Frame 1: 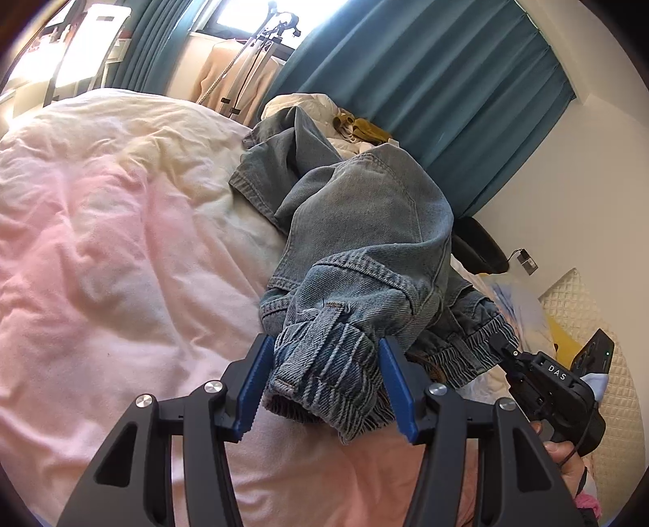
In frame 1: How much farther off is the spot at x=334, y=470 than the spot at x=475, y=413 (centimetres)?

8.5

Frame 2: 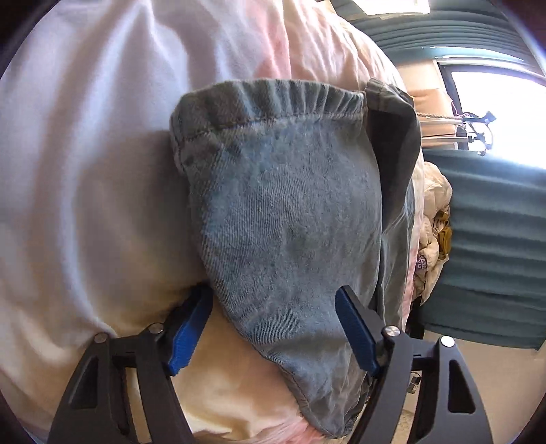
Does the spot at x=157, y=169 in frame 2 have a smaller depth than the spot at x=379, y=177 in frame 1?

Yes.

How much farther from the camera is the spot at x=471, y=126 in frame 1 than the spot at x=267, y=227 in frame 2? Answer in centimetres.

111.5

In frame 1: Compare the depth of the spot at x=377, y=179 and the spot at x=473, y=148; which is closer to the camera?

spot at x=377, y=179

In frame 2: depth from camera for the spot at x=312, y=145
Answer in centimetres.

9.9

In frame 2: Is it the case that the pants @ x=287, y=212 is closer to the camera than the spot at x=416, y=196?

Yes.

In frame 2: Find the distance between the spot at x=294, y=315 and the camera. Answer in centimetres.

11.7

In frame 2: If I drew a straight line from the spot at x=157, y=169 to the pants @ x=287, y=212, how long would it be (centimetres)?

6.1

